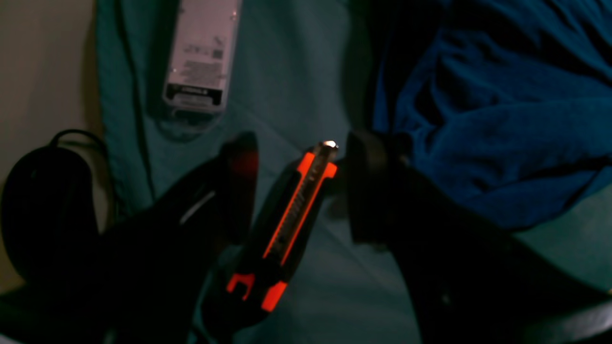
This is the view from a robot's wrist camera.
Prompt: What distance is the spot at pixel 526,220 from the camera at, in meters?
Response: Depth: 0.232 m.

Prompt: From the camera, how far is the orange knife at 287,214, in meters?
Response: About 0.204 m.

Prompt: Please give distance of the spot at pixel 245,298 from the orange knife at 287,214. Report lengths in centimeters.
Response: It's about 6.7 cm.

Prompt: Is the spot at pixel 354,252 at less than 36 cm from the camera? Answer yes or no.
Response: Yes.

